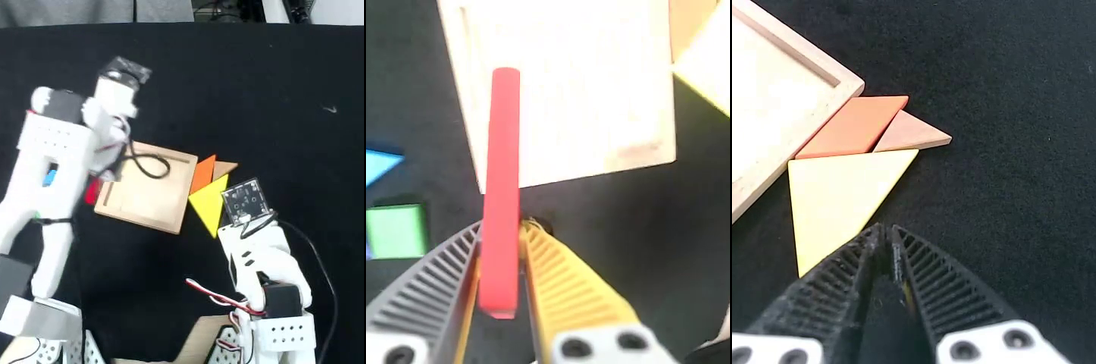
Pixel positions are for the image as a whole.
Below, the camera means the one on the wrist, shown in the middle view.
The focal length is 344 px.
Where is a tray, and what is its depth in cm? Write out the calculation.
Location: (580, 83)
Edge pixels: (458, 96), (672, 85)
Apparent size = sqrt((672 - 458)^2 + (96 - 85)^2) = 214 px
Actual size: about 12.1 cm
Distance = focal length * actual size / apparent size = 344 * 12.1 / 214 = 19.5 cm
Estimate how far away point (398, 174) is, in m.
0.224
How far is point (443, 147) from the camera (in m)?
0.221
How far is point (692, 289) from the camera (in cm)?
24.1
